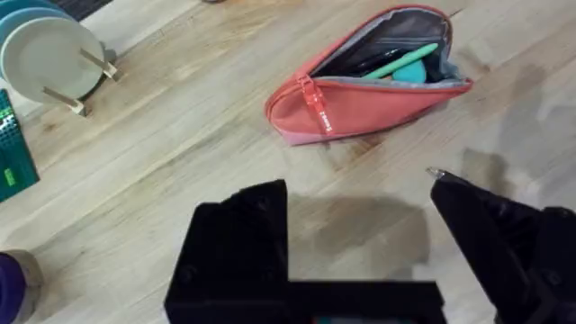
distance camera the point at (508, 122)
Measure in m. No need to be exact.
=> 0.40
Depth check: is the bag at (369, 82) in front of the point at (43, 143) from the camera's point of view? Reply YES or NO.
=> YES.
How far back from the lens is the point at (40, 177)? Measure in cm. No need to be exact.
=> 46
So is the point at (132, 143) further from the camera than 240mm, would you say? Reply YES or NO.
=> YES.
